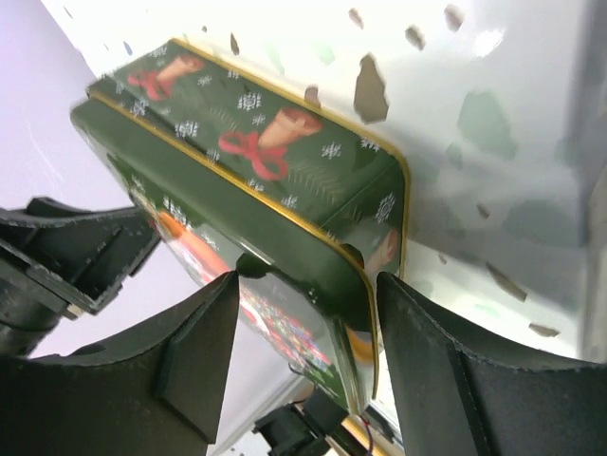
Out of the point at (14, 91) and the point at (147, 65), closest to the camera is the point at (147, 65).
From the viewpoint of this photo, the point at (61, 239) is 0.249m away.
From the look of it, the point at (412, 222) is 0.149m from the camera.
The point at (318, 229) is farther from the camera than the point at (441, 422) by 0.041m.
The point at (147, 65) and the point at (61, 239) sit about 0.141m from each other.
